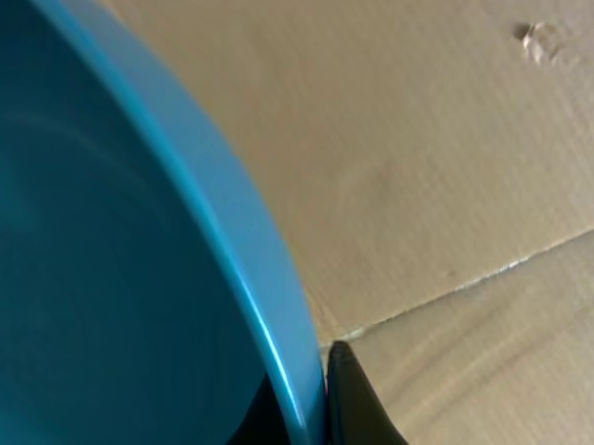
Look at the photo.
What is the distance between the surface at (273,195) and the surface at (453,54), measured point to point? In mm, please. Tell me briefly. Answer: ~138 mm
What is the distance between the surface at (535,142) and the surface at (455,242), measured point to point? In mm, please. Tell me briefly. Answer: ~73 mm
What is the distance between the surface at (549,145) and the surface at (217,34), measured point to point? In mm, please. Tell me briefly. Answer: ~202 mm
Depth estimate for the surface at (217,34), please. In mm, please. Tell me briefly. Answer: 261 mm from the camera.
Compare the surface at (397,213) with the surface at (549,145): which one is closer to the camera? Tell me briefly. Answer: Looks like the surface at (549,145).
Could you figure out which of the surface at (455,242) and the surface at (453,54) is farther away? Answer in a sentence. Answer: The surface at (455,242) is the more distant one.
